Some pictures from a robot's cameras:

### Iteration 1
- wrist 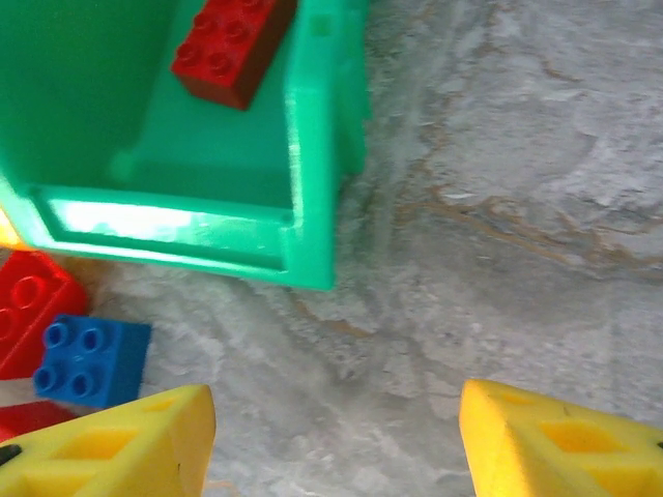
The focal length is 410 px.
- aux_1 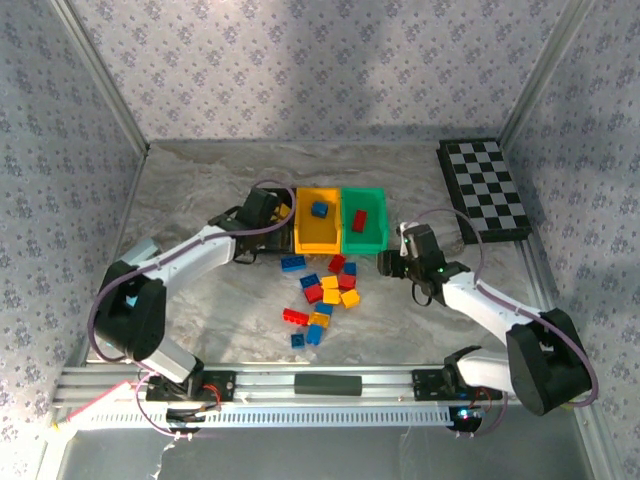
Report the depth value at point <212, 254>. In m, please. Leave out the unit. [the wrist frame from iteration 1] 0.135

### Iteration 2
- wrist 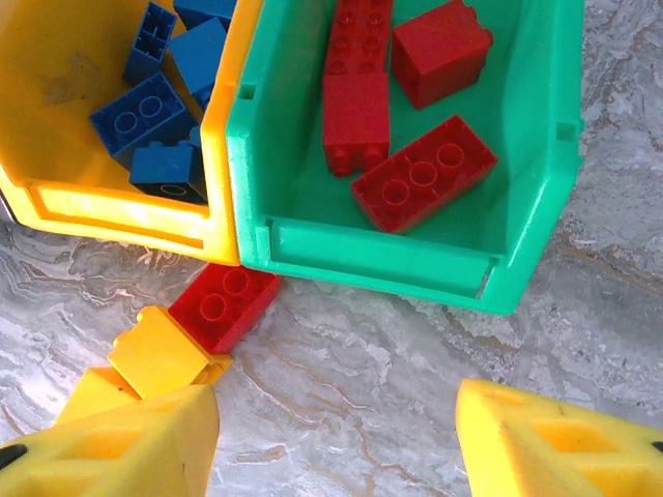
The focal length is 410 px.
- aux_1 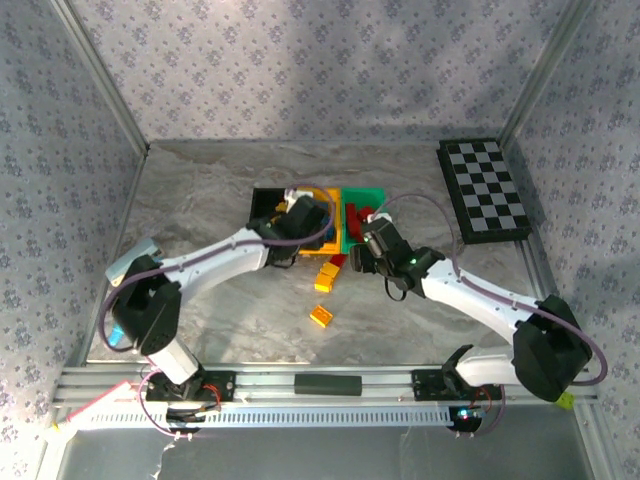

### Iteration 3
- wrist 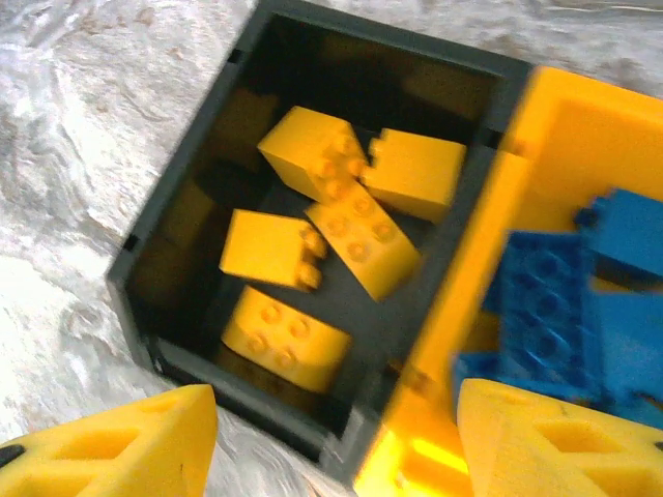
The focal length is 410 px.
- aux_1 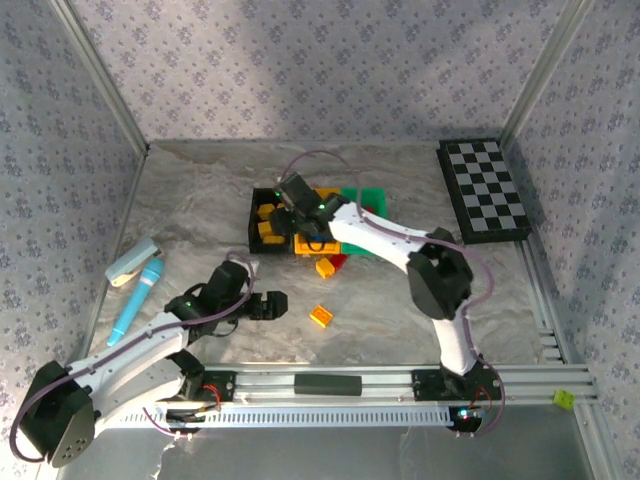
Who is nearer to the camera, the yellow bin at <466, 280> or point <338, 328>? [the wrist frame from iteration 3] yellow bin at <466, 280>
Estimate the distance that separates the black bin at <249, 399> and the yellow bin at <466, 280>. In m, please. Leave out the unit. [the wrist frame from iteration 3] 0.105
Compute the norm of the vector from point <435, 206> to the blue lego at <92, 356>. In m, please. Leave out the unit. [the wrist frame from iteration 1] 0.144
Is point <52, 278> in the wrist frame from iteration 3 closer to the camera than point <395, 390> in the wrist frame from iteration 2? no
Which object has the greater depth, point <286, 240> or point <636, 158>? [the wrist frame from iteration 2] point <636, 158>
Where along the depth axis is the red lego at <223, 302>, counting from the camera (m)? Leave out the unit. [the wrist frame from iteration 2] 0.194
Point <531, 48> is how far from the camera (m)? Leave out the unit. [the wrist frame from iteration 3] 0.234
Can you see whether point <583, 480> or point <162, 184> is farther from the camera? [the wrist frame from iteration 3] point <162, 184>
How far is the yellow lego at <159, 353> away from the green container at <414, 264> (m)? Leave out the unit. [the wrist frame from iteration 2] 0.119
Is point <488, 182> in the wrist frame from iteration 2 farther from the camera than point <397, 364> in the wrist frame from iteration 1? yes
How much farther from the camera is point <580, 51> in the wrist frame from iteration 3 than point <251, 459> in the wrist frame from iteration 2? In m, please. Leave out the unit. 0.035
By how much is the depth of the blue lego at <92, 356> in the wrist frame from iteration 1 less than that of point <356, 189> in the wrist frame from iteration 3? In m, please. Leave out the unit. 0.055
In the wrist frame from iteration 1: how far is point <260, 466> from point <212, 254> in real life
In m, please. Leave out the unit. 0.081
